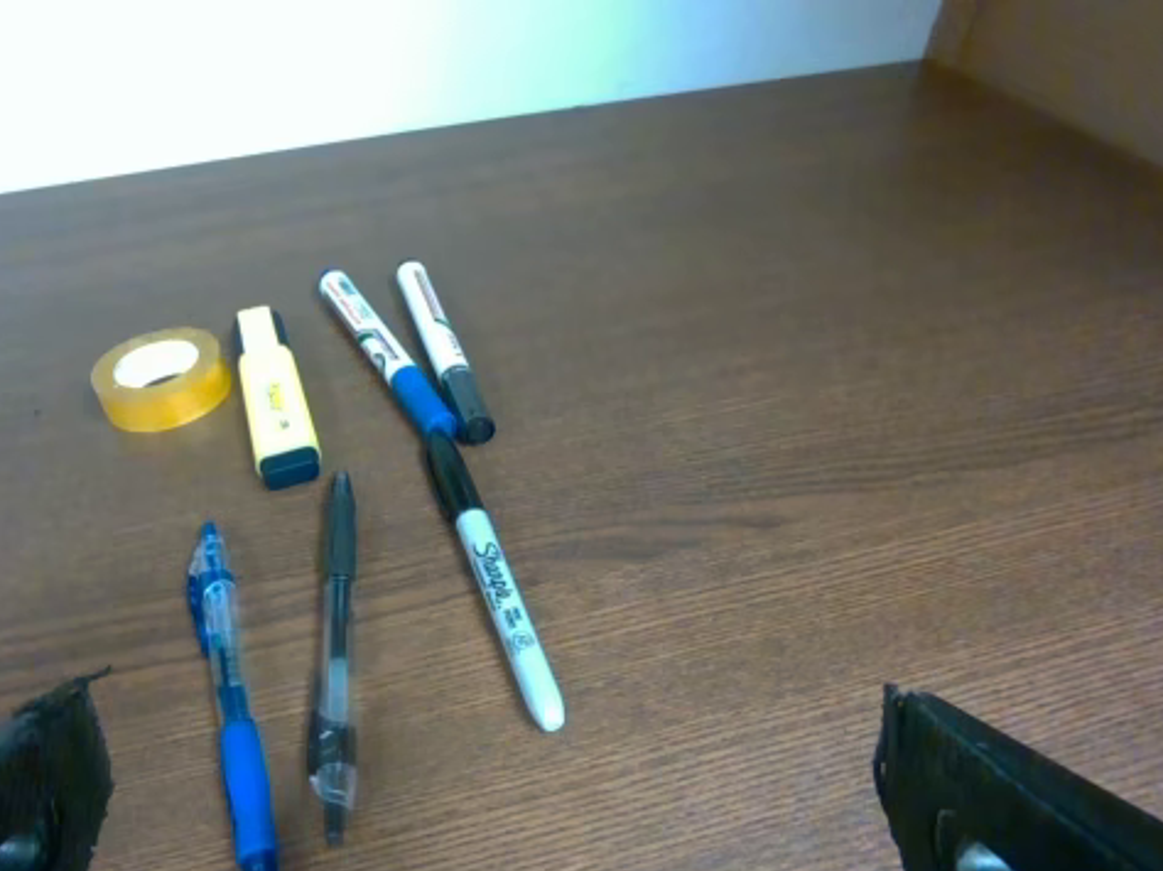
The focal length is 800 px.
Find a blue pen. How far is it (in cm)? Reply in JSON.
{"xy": [214, 590], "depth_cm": 27.7}
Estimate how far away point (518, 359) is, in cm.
38.0
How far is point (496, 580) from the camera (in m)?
0.27
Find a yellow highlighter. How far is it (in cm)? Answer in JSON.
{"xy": [285, 442], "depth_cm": 32.2}
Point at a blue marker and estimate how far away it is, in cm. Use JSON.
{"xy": [420, 403], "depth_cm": 33.9}
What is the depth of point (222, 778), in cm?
23.5
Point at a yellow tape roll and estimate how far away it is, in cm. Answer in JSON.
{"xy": [158, 379], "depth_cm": 36.0}
